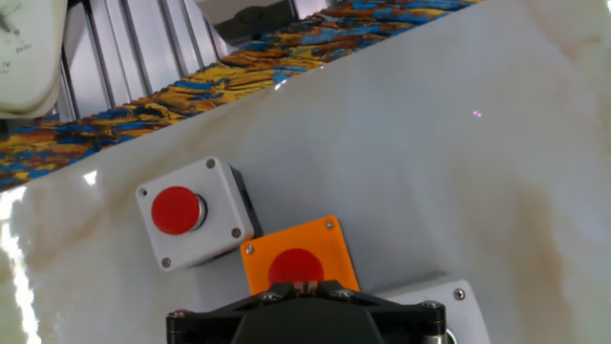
- Horizontal direction for moving the red button near x=177, y=209 to the orange box near x=300, y=253? (left/right)
A: right
B: left
- A: right
- Is the 1.8 centimetres finger gap too small to fit the red button near x=177, y=209?
A: Yes
B: No
- A: Yes
